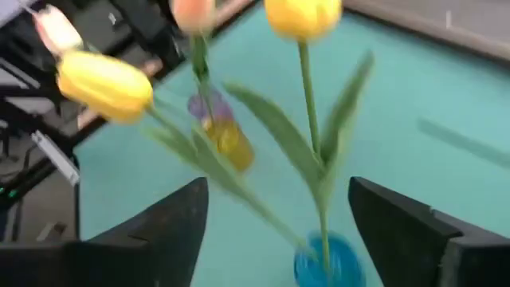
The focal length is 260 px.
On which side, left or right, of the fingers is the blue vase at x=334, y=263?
Right, that's it.
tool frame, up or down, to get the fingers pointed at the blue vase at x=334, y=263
Go down.
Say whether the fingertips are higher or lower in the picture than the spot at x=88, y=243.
In the picture, the fingertips appear higher than the spot at x=88, y=243.
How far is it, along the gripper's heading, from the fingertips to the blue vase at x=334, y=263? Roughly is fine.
Around 0.09 m forward.
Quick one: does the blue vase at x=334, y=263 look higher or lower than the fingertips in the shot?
The blue vase at x=334, y=263 is lower in the shot.
